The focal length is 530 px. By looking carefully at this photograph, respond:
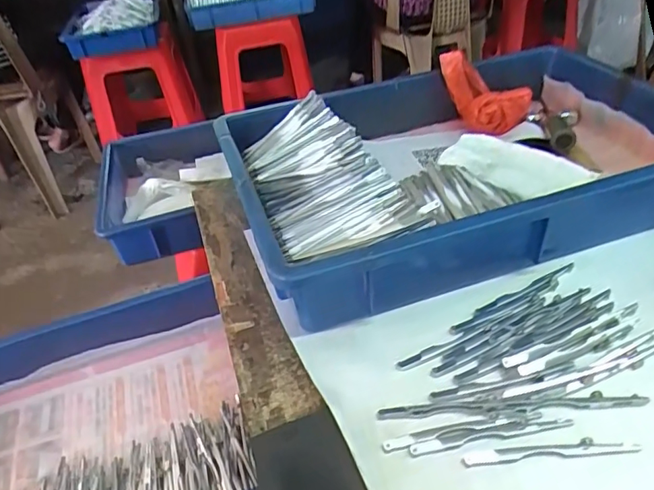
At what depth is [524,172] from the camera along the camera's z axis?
1.545 ft

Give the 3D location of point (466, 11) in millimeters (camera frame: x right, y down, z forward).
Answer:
(429, -718, 1624)

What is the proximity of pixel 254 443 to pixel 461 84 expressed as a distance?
431 mm

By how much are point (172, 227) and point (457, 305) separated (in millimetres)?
452

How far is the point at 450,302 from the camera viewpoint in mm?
416

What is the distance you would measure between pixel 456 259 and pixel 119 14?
205.5cm

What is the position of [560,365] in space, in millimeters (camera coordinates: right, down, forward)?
(158, 82, 357)

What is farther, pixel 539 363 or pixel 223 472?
pixel 223 472

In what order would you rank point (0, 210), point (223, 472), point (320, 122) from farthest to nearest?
1. point (0, 210)
2. point (320, 122)
3. point (223, 472)

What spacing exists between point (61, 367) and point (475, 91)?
22.52 inches

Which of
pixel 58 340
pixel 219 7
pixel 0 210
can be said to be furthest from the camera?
pixel 0 210

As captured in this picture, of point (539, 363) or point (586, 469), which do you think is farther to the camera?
point (539, 363)

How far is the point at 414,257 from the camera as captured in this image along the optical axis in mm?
374

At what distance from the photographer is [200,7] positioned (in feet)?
4.892

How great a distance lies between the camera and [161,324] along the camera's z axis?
63.7 centimetres

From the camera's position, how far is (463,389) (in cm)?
35.1

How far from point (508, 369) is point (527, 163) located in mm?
207

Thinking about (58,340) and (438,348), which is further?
(58,340)

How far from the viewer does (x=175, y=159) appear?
98.7cm

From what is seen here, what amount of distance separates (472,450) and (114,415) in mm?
419

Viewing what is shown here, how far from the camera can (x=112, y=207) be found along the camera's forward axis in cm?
97.9

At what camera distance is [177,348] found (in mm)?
649

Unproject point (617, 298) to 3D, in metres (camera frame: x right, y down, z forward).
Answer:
(0.221, 0.041, 0.400)
